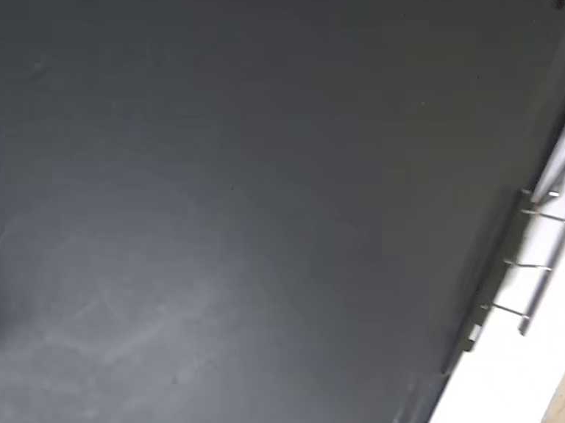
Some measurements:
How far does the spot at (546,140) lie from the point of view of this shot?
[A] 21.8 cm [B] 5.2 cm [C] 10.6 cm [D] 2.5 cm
[A]

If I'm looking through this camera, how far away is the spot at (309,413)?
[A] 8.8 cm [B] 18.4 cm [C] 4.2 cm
[B]

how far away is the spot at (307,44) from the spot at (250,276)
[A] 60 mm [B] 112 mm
[A]

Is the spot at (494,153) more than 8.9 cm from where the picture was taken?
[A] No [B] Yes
[B]

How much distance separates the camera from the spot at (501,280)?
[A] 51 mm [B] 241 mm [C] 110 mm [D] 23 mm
[B]

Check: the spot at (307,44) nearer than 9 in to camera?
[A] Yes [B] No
[A]

